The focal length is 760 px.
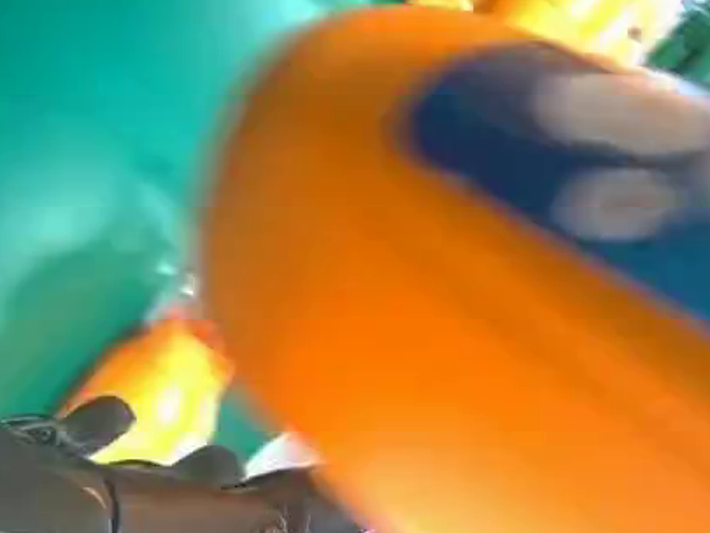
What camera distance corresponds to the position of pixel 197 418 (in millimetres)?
412

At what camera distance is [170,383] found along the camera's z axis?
0.39m

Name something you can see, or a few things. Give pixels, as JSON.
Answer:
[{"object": "bottle", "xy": [563, 351]}]

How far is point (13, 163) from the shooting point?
264 millimetres

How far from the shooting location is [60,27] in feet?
0.79

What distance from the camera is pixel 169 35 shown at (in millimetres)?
287

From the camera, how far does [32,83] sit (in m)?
0.25
